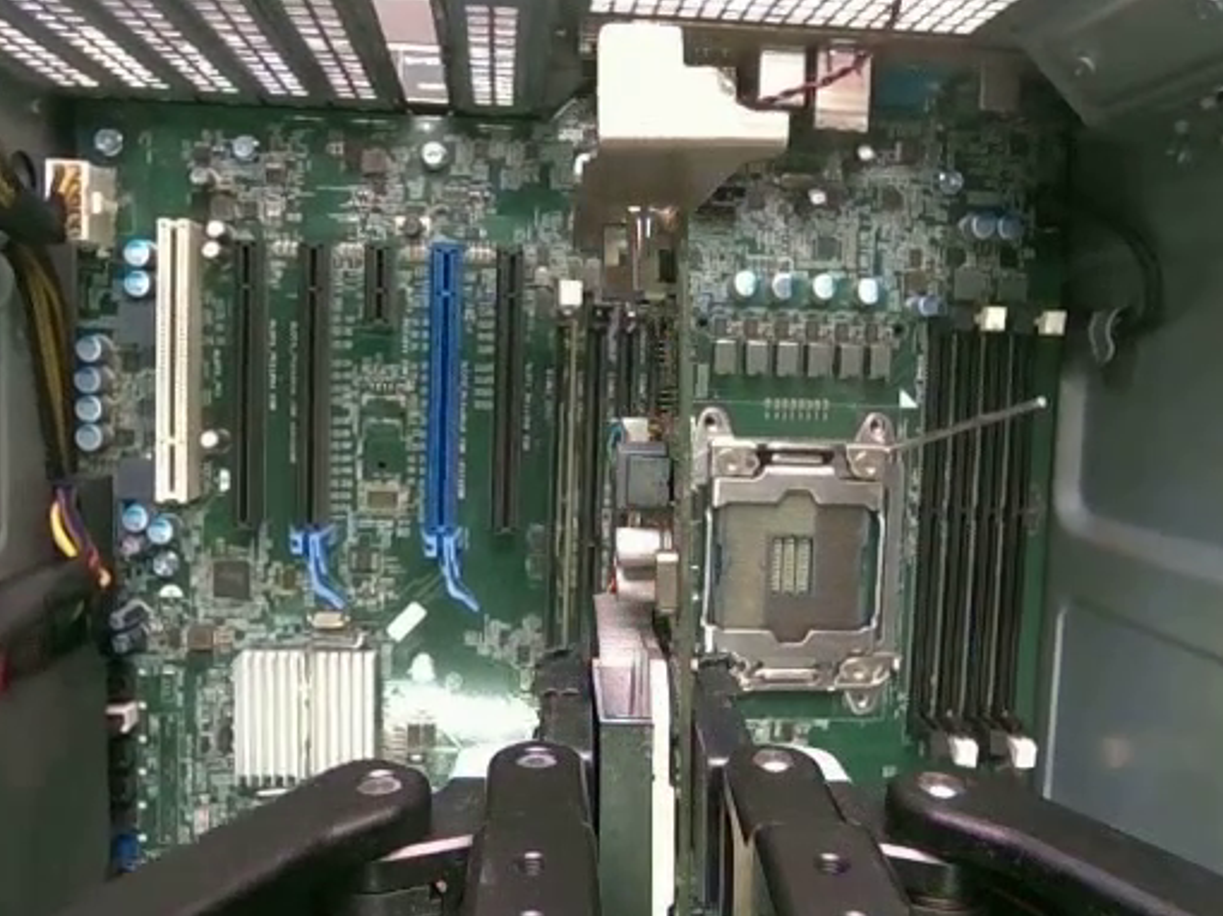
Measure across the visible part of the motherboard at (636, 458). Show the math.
Real size ≈ 30.7 cm
Endpoints: (115, 484), (1047, 439)
Size in the image = √((1047 − 115)² + (484 − 439)²) = 933 px
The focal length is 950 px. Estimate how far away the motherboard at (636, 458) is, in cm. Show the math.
Depth = focal length × real size ÷ size in the image = 950 × 30.7 ÷ 933 = 31.3 cm
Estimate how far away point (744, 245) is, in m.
0.309
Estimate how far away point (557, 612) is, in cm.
31.1
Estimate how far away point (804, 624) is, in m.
0.315
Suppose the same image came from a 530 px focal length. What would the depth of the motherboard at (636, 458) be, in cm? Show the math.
Depth = focal length × real size ÷ size in the image = 530 × 30.7 ÷ 933 = 17.4 cm
